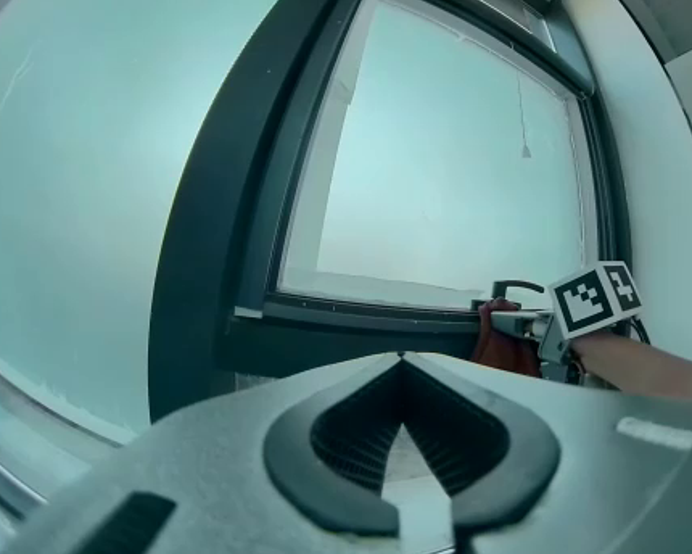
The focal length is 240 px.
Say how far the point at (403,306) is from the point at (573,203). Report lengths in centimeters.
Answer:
about 62.7 cm
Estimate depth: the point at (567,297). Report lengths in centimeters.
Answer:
about 19.4 cm
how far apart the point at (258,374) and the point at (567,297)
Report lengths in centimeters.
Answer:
about 37.0 cm
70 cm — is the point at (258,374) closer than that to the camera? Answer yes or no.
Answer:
yes
